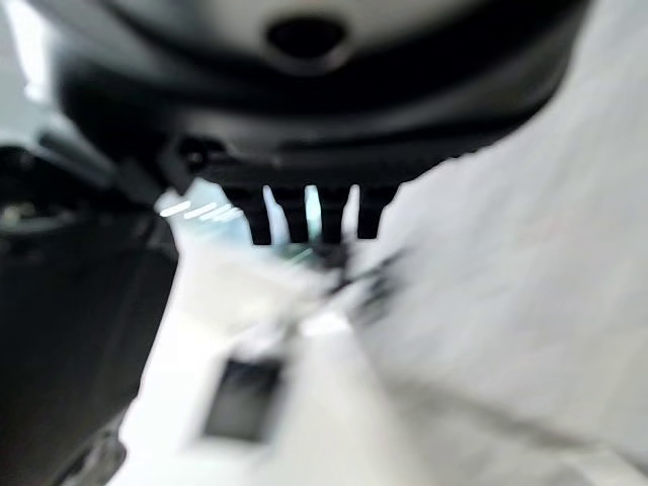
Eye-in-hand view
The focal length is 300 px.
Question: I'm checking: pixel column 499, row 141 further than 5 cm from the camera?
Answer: yes

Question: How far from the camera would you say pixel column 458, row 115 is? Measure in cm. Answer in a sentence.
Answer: Its depth is about 5.8 cm.

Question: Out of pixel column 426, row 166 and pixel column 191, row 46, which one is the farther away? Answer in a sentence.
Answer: Pixel column 426, row 166 is further.

